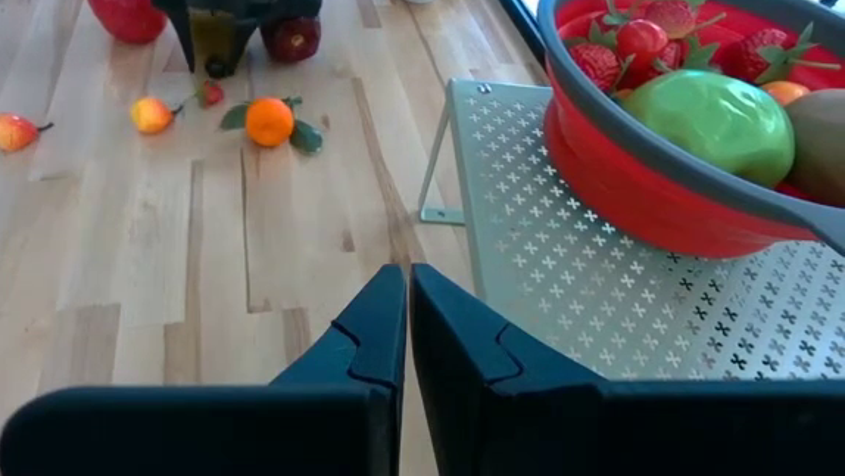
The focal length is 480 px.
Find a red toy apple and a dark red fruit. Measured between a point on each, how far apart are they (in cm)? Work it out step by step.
Red toy apple: pixel (133, 19), depth ≈ 48.7 cm
Dark red fruit: pixel (293, 34), depth ≈ 49.1 cm
Gap across the image ≈ 16.5 cm
Depth gap = 49.1 - 48.7 = 0.4 cm
Straight-line distance = √(gap across the image² + depth gap²) = √(16.5² + 0.4²) = 16.5 cm
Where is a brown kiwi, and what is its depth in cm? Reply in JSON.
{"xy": [817, 112], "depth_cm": 21.9}
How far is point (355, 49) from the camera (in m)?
0.56
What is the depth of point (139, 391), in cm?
3.6
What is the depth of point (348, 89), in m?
0.51
